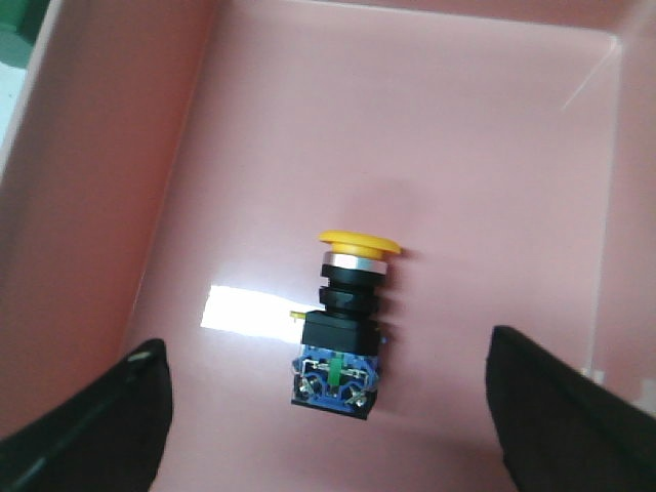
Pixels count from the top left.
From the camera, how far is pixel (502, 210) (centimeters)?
24.9 cm
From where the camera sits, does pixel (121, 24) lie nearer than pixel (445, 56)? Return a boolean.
true
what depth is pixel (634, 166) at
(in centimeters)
22.1 cm
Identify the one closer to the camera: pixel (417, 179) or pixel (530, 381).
pixel (530, 381)
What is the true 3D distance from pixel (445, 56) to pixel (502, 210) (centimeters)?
8.8 cm
